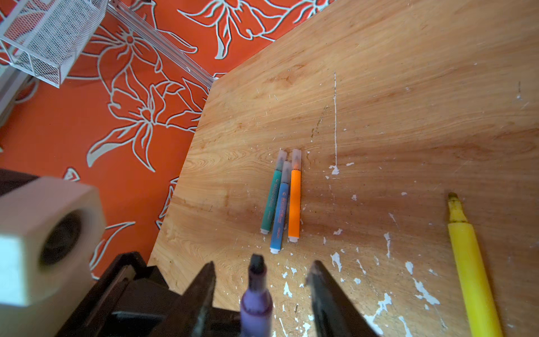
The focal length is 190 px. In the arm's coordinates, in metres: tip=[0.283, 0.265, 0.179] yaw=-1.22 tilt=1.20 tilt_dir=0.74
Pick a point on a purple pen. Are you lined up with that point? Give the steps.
Purple pen: at (256, 303)
Where the gripper would land, going straight down: (373, 280)
Error right in the picture ~ 0.005 m, ignoring height (the point only appears left of the landing spot because of the viewpoint)
Error up in the picture ~ -0.012 m
Picture right, in the arm's axes = (cos(yaw), sin(yaw)) = (cos(-1.22), sin(-1.22)) = (0.344, -0.939)
Picture up, in the arm's axes = (-sin(yaw), cos(yaw)) = (0.939, 0.344)
Move = error right * picture right + error up * picture up = 0.005 * (0.344, -0.939) + (-0.012) * (0.939, 0.344) = (-0.010, -0.009) m
New position = tip + move = (0.283, 0.265) + (-0.010, -0.009) = (0.273, 0.256) m
Length of the move = sqrt((-0.010)**2 + (-0.009)**2) = 0.013 m
Lined up (within 0.02 m)? 0.013 < 0.02, so yes
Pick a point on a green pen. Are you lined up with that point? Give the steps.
Green pen: at (271, 201)
Where the gripper would land, going straight down: (373, 280)
Error right in the picture ~ -0.118 m
Error up in the picture ~ 0.109 m
Picture right, in the arm's axes = (cos(yaw), sin(yaw)) = (cos(-1.22), sin(-1.22)) = (0.344, -0.939)
Picture up, in the arm's axes = (-sin(yaw), cos(yaw)) = (0.939, 0.344)
Move = error right * picture right + error up * picture up = -0.118 * (0.344, -0.939) + 0.109 * (0.939, 0.344) = (0.062, 0.148) m
New position = tip + move = (0.283, 0.265) + (0.062, 0.148) = (0.345, 0.413) m
Length of the move = sqrt(0.062**2 + 0.148**2) = 0.160 m
Lined up (within 0.02 m)? 0.160 >= 0.02, so no
